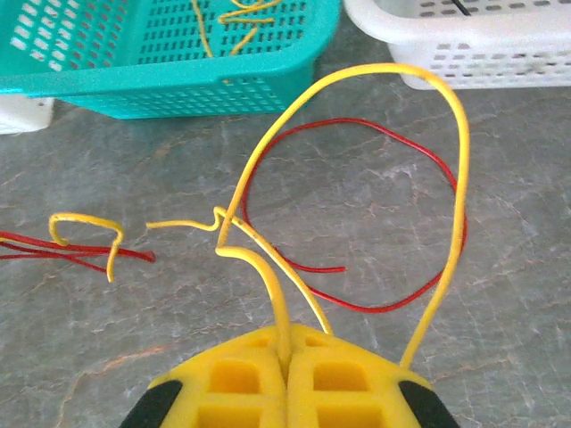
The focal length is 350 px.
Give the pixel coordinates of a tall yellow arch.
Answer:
(465, 160)

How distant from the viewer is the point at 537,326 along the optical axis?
0.696 ft

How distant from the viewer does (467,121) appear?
10.02 inches

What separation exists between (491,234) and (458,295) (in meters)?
0.047

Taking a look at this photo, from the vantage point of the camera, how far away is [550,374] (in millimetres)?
205

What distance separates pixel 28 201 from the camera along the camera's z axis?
1.108 feet

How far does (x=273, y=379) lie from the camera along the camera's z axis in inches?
2.53

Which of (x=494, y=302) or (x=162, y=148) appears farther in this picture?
(x=162, y=148)

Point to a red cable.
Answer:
[361,122]

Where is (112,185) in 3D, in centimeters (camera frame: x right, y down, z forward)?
(-16.2, -2.3, 31.8)

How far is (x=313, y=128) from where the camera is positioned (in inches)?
11.16

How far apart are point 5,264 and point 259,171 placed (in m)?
0.258

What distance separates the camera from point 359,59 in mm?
290

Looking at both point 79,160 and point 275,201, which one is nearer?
point 275,201

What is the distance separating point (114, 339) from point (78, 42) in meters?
0.259

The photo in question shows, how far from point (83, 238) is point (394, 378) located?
320mm

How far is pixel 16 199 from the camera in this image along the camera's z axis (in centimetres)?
34.2

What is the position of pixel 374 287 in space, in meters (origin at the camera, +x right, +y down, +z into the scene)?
(0.059, 0.053, 0.241)
